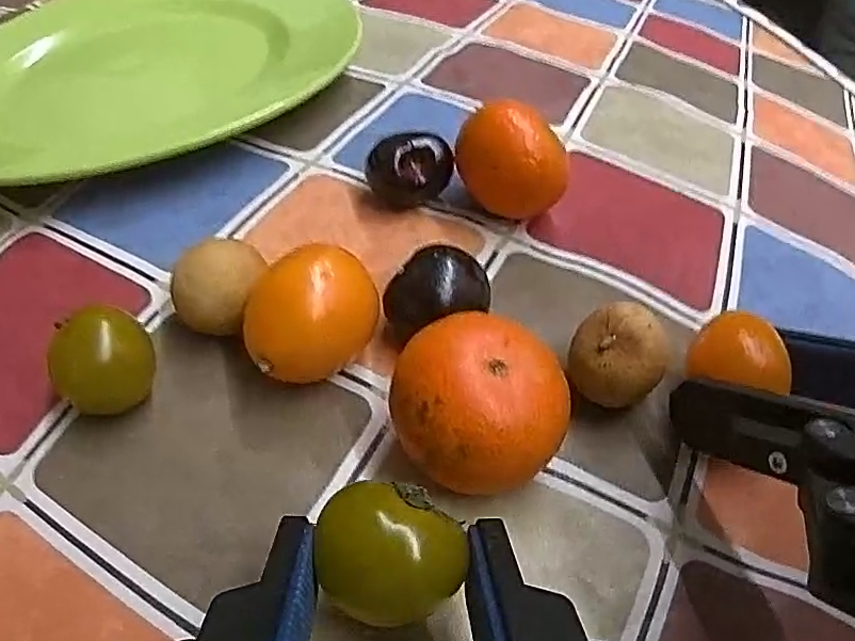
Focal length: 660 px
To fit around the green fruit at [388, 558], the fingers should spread 0.027 m.
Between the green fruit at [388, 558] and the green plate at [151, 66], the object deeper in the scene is the green plate.
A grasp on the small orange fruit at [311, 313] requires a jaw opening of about 0.036 m.
